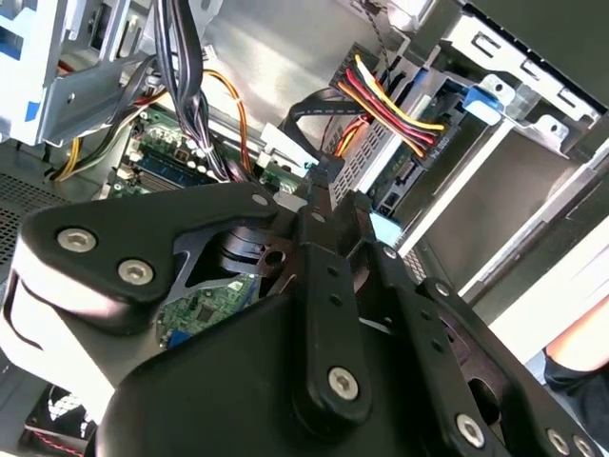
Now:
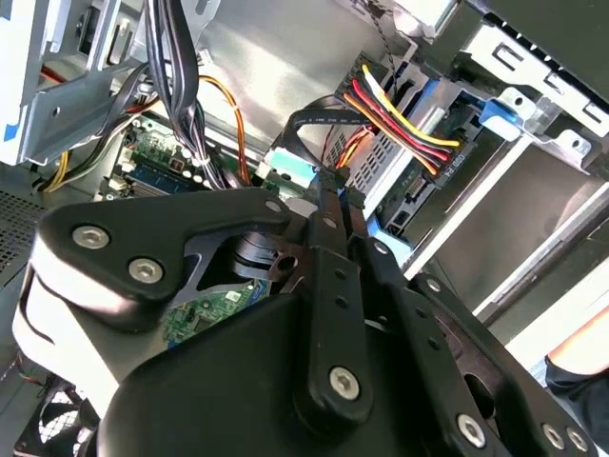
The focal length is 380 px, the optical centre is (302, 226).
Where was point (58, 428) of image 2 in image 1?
[66, 408]
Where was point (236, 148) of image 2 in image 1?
[238, 139]
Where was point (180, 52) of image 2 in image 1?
[186, 45]
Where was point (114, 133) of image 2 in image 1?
[123, 124]
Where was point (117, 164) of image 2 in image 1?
[125, 154]
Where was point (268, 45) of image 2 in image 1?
[270, 41]
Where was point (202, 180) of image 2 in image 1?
[206, 170]
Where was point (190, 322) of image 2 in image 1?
[193, 310]
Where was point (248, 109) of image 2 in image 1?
[250, 102]
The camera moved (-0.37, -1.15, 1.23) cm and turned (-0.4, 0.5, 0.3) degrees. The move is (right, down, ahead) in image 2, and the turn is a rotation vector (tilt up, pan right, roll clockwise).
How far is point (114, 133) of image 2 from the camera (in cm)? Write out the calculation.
In image 1: (123, 124)
Lens distortion: small
With the camera's turn undone = (123, 124) rotated by (0.4, -0.5, -0.3) degrees = (118, 122)
Shift in y = 122 - 133 = -11 px
Pixels from centre = 122 - 226 = -104 px
Depth = (focal length * move down - pixels from centre * move ahead) / shift = (380 * (-1.15) - (-104) * 1.23) / (-11) = (-437 - (-127.92)) / (-11) = -309.08 / (-11) = 28.1 cm
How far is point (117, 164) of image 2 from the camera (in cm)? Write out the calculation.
In image 1: (125, 154)
Lens distortion: small
With the camera's turn undone = (125, 154) rotated by (0.4, -0.5, -0.3) degrees = (120, 152)
Shift in y = 152 - 164 = -12 px
Pixels from centre = 152 - 226 = -74 px
Depth = (focal length * move down - pixels from centre * move ahead) / shift = (380 * (-1.15) - (-74) * 1.23) / (-12) = (-437 - (-91.02)) / (-12) = -345.98 / (-12) = 28.8 cm
